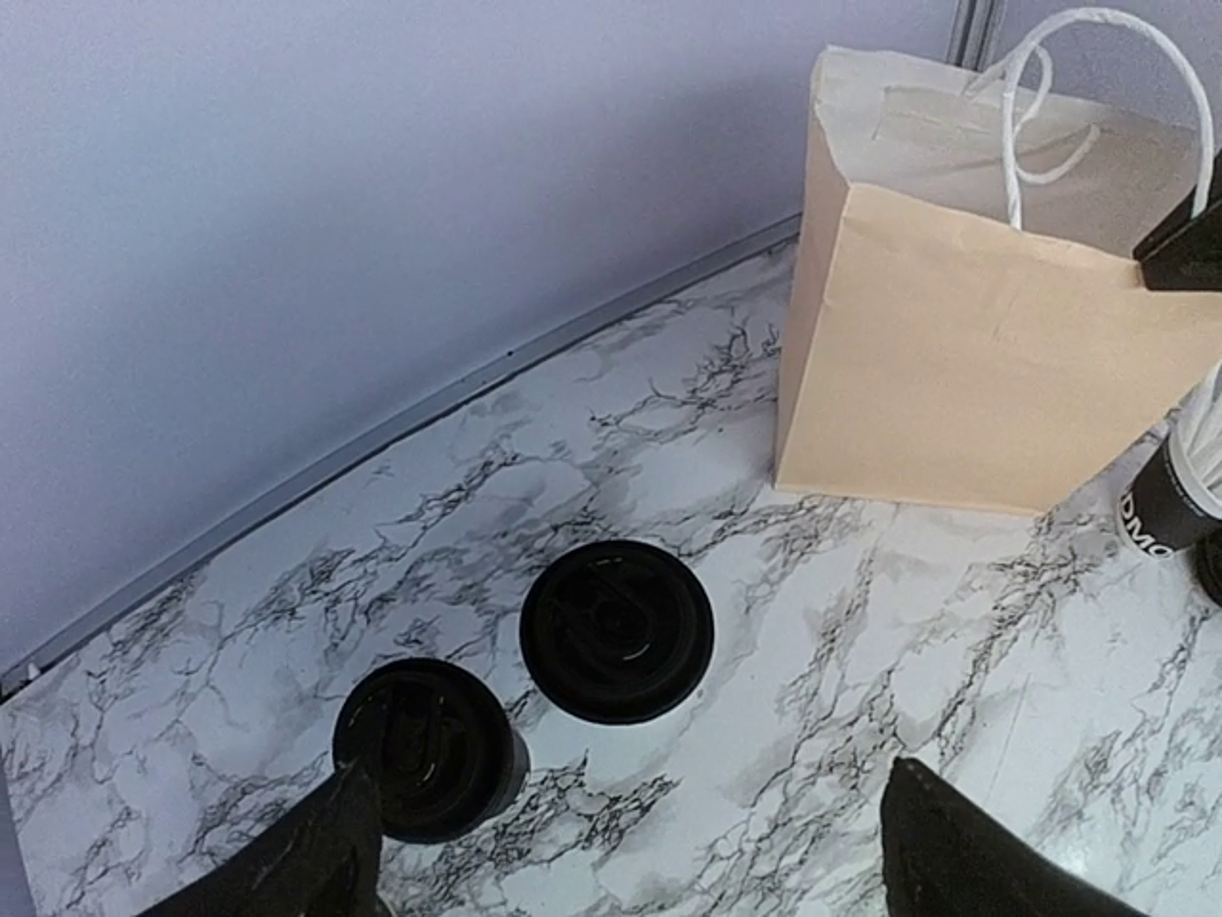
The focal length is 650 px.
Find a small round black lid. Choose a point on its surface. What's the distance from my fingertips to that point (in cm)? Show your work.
Where the fingertips would meet: at (629, 807), depth ≈ 9.3 cm
Small round black lid: at (617, 619), depth ≈ 28.2 cm
Forward = object depth - fingertip depth = 28.2 - 9.3 = 18.9 cm
Right of the fingertips ≈ -0.3 cm
Down from the fingertips ≈ 1.3 cm
Total distance = √(forward² + right² + down²) = √(18.9² + (-0.3)² + 1.3²) = 18.9 cm
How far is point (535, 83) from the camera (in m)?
0.364
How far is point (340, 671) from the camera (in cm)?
39.8
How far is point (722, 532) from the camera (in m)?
0.429
